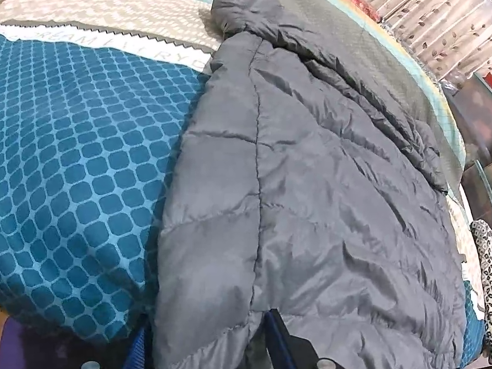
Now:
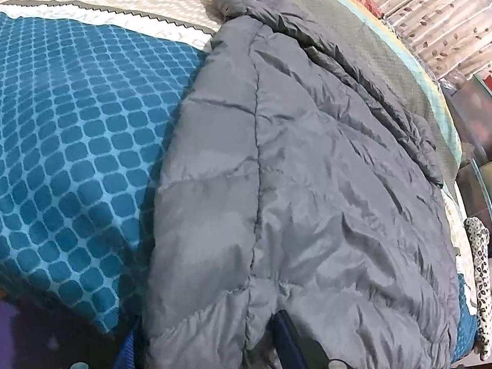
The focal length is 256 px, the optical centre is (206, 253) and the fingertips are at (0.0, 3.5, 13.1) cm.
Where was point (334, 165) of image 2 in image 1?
[335, 189]
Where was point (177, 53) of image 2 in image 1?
[177, 77]
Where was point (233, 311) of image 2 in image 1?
[234, 346]
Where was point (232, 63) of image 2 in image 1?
[232, 87]
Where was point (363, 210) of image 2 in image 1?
[364, 235]
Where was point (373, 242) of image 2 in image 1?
[374, 267]
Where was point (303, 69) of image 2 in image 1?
[304, 85]
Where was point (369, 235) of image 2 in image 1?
[370, 261]
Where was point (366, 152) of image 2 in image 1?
[369, 168]
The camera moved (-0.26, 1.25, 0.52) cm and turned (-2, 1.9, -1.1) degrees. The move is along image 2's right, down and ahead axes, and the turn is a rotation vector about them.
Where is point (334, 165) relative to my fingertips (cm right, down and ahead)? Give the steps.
Same point in image 1: (335, 189)
Lens distortion: too large to triangulate
Depth ≈ 15.6 cm
Right of the camera ≈ 8.9 cm
Down from the camera ≈ -6.2 cm
From the fingertips = (right, down, depth) − fingertips = (8.9, -6.2, 15.6) − (0.0, 3.5, 13.1) = (8.9, -9.7, 2.5) cm
Would closing now pinch that exact spot? no
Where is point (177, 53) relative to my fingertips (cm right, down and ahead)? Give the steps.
Same point in image 1: (177, 77)
Lens distortion: too large to triangulate
Depth ≈ 15.6 cm
Right of the camera ≈ -2.3 cm
Down from the camera ≈ -15.9 cm
From the fingertips = (right, down, depth) − fingertips = (-2.3, -15.9, 15.6) − (0.0, 3.5, 13.1) = (-2.3, -19.4, 2.5) cm
Would closing now pinch that exact spot? no
